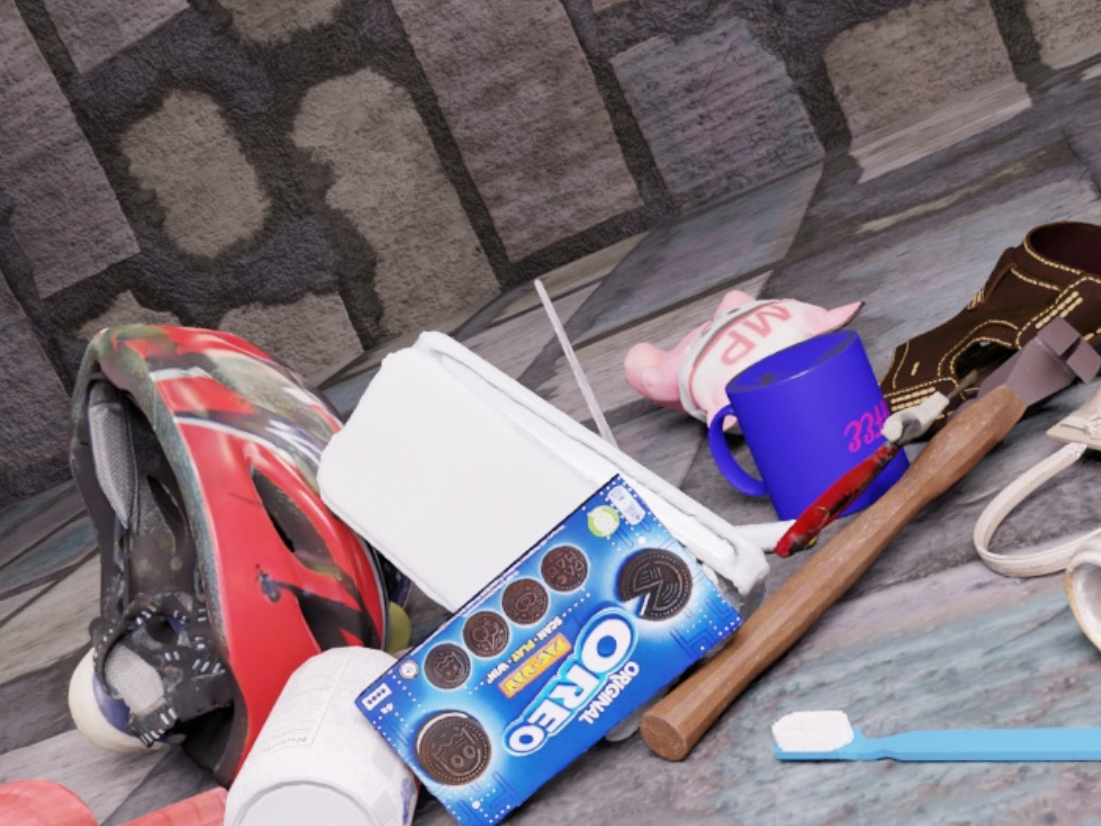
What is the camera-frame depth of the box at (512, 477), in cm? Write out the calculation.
Edges: (363, 397), (743, 611)
Real size across the line of sight: about 20.7 cm
Size in pixels = sqrt((743 - 363)^2 + (611 - 397)^2) = 436 px
Focal length: about 1440 px
Distance from the camera = focal length * real size / size in pixels = 1440 * 20.7 / 436 = 68.4 cm
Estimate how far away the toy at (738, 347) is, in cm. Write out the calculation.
Edges: (626, 378), (860, 303)
Real size across the line of sight: about 18.2 cm
Size in pixels = sqrt((860 - 626)^2 + (378 - 303)^2) = 246 px
Distance from the camera = focal length * real size / size in pixels = 1440 * 18.2 / 246 = 106.5 cm
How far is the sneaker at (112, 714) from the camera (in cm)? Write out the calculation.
Edges: (66, 697), (408, 644)
Real size across the line of sight: about 22.5 cm
Size in pixels = sqrt((408 - 66)^2 + (697 - 644)^2) = 346 px
Distance from the camera = focal length * real size / size in pixels = 1440 * 22.5 / 346 = 93.6 cm
